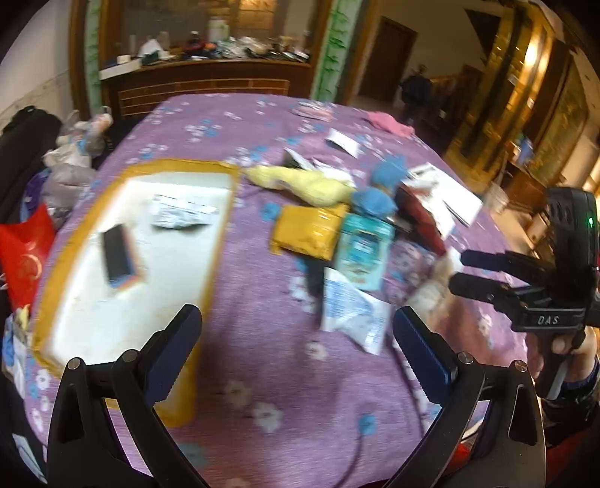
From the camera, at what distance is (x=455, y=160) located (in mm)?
1808

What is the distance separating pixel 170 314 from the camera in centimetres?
19.0

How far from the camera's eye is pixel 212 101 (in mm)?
544

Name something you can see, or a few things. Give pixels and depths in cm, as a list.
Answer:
- purple flowered tablecloth (263,375): 17.4 cm
- yellow packet (307,232): 23.8 cm
- dark flat pack (118,255): 18.9 cm
- yellow plush (307,183): 28.9 cm
- crumpled white packet (180,214): 25.4 cm

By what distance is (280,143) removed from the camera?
15.41 inches

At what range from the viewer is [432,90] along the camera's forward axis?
2.189 m

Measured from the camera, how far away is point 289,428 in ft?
0.471

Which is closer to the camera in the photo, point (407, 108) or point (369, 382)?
point (369, 382)

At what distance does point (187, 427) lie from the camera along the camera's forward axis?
0.127 metres

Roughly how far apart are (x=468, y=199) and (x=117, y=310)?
68.0 cm

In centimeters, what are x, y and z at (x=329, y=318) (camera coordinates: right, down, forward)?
(2.8, 6.2, 19.1)

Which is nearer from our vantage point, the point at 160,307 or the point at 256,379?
the point at 256,379

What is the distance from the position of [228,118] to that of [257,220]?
0.356m

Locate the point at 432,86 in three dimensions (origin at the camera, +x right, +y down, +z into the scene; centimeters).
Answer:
(181.8, -213.1, 215.2)

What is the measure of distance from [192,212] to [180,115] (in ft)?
1.269

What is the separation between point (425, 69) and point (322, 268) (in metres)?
3.549

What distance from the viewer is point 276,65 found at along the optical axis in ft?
3.017

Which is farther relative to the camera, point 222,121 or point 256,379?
point 222,121
